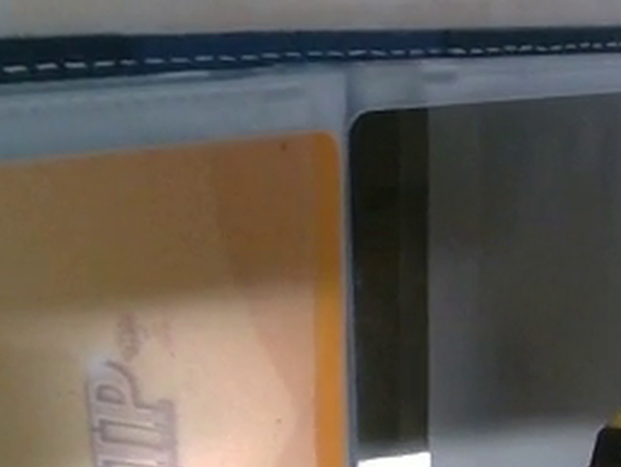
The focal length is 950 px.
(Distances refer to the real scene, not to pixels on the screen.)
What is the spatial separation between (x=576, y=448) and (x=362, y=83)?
7.4 centimetres

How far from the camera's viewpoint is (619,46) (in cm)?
14.4

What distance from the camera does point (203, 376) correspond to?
0.114m

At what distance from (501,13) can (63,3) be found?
0.063 m

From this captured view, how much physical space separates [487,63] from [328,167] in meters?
0.029

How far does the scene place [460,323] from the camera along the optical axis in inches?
5.29

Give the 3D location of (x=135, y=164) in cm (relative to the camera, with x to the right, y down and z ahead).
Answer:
(-1.8, -0.7, 10.5)

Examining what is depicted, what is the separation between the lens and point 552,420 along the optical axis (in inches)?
5.82

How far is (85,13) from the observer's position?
0.360 ft

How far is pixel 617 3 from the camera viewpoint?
151 millimetres

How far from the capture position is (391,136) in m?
0.123

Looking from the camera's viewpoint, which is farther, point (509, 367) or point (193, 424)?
point (509, 367)

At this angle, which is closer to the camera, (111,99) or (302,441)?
(111,99)

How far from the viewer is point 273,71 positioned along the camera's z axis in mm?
114

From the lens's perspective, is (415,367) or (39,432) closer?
(39,432)

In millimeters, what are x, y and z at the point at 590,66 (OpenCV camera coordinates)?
(41, -25, 136)

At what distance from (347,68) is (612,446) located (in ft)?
0.205

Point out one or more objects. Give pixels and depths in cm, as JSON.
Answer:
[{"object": "orange credit card", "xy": [66, 405], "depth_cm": 10.6}]
